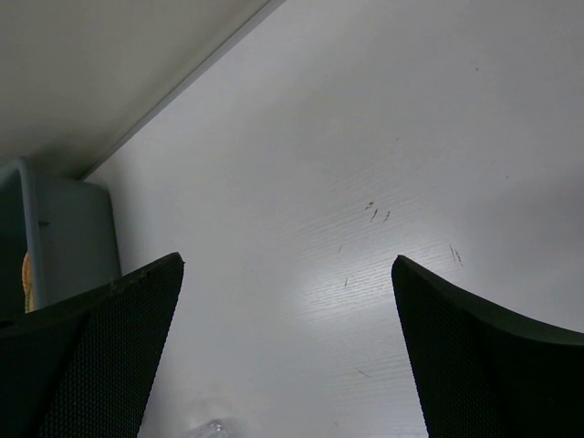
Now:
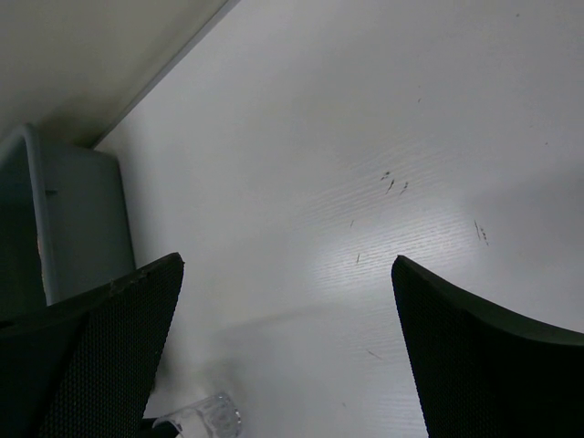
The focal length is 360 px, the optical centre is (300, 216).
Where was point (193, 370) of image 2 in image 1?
[184, 399]
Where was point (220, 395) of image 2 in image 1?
[212, 423]
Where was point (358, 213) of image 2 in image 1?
[345, 239]
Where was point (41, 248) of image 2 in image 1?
[32, 279]
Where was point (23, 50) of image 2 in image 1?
[23, 89]
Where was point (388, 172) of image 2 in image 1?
[371, 203]
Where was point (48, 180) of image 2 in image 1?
[41, 211]
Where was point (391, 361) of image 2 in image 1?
[380, 379]
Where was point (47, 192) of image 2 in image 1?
[40, 222]
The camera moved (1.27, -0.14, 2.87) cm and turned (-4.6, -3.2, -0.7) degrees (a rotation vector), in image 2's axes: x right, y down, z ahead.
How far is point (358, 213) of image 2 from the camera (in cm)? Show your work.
Same point in image 1: (345, 239)
Lens distortion: small
Corrected for the turn = (345, 239) rotated by (4.6, 3.2, 0.7) degrees = (365, 211)
Shift in x = 365 − 358 = 7 px, too small to triangulate
Depth by eye ≈ 36.3 cm
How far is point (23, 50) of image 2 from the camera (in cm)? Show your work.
Same point in image 1: (23, 89)
Lens distortion: small
Corrected for the turn = (23, 89) rotated by (4.6, 3.2, 0.7) degrees = (47, 58)
Shift in x = 47 − 23 = 24 px
Pixels from centre = 47 − 300 = -253 px
Depth = (focal length × move right − pixels from centre × move ahead) / shift = (360 × 1.27 − (-253) × 2.87) / 24 = (457.2 − (-726.11)) / 24 = 1183.31 / 24 = 49.3 cm
